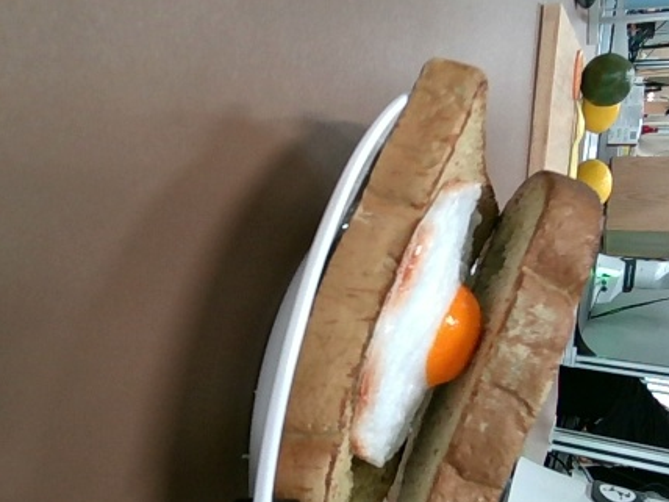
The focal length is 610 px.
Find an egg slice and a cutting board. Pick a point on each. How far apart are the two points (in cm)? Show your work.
Egg slice: at (425, 338), depth ≈ 16.7 cm
Cutting board: at (560, 49), depth ≈ 60.8 cm
Offset across the image ≈ 35.1 cm
Depth offset = 60.8 - 16.7 = 44.1 cm
Total distance = √(offset across the image² + depth offset²) = √(35.1² + 44.1²) = 56.4 cm
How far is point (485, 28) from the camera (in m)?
0.38
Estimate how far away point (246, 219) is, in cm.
16.7
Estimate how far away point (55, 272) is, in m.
0.11
